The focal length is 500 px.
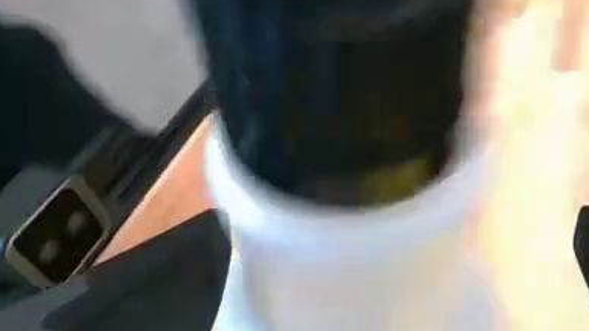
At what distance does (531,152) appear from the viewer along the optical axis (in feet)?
0.95

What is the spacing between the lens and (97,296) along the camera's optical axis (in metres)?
0.07

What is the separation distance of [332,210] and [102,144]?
0.728 ft

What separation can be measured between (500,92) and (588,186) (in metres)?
0.09

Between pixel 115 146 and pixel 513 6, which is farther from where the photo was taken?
pixel 513 6

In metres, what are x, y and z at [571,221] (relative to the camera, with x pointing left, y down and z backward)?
(-0.152, 0.031, -0.257)

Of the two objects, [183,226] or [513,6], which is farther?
[513,6]

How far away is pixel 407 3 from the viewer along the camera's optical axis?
0.07 metres

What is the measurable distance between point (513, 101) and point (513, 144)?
40 mm

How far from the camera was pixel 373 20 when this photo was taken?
6.9 cm

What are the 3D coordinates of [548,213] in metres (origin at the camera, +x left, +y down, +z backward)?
(-0.142, 0.027, -0.262)

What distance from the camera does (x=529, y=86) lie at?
0.33 metres

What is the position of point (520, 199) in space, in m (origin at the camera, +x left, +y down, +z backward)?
(-0.129, 0.020, -0.271)

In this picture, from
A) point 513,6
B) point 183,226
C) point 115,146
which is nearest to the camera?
point 183,226

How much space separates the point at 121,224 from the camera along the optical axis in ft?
0.97

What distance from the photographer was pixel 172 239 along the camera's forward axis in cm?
8.8

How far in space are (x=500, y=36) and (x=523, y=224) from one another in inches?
6.81

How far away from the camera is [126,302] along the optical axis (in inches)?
2.76

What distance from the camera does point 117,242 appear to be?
28.7cm

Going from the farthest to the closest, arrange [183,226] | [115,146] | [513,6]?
[513,6]
[115,146]
[183,226]
